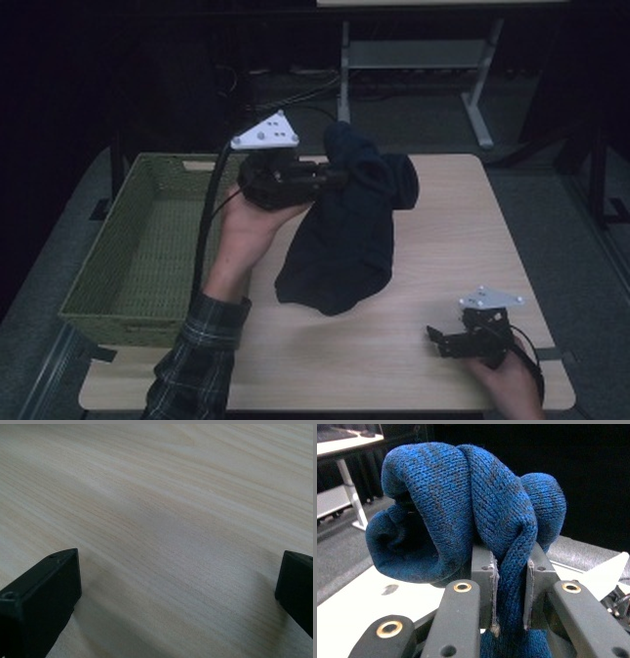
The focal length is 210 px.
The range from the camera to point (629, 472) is 108 centimetres.
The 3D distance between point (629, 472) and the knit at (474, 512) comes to 134 centimetres.
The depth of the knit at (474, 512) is 9 centimetres.
